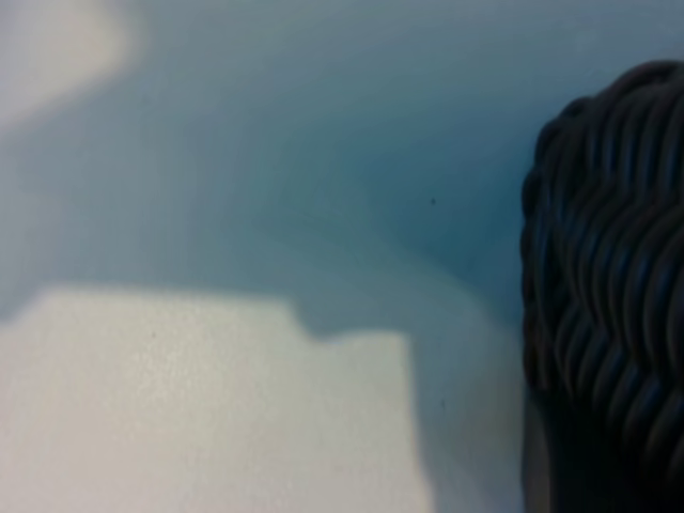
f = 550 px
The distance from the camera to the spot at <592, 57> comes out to 15.3 cm.
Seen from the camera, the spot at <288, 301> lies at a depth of 14.4 cm.
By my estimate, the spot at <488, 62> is 14.4 cm from the camera.
